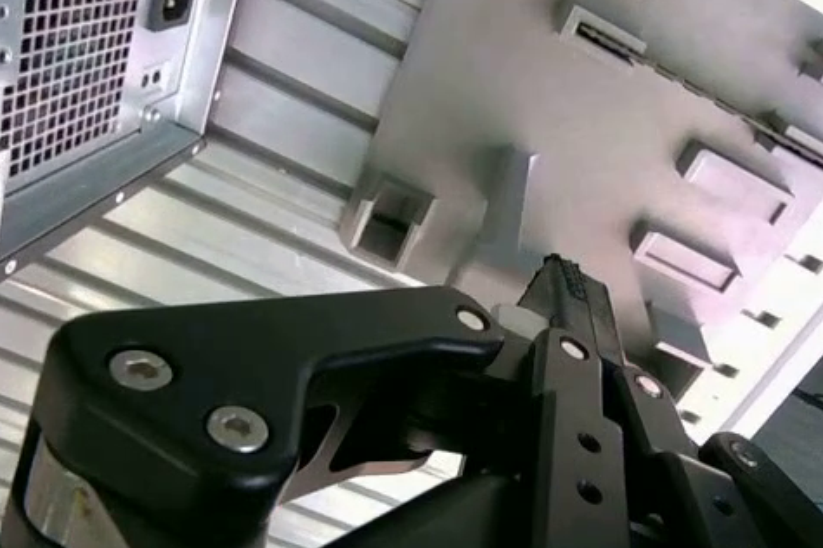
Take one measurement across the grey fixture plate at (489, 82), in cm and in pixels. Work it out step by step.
True size: about 21.5 cm
Opposite edges: (409, 50), (812, 210)
Size in the image = sqrt((812 - 409)^2 + (210 - 50)^2) = 434 px
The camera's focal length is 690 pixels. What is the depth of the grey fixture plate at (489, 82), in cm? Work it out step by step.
Depth = focal length * true size / size in the image = 690 * 21.5 / 434 = 34.2 cm
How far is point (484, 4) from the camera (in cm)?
30.8
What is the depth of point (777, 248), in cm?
36.3
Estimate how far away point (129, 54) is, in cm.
26.8
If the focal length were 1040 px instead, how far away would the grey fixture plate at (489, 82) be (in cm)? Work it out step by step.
Depth = focal length * true size / size in the image = 1040 * 21.5 / 434 = 51.5 cm
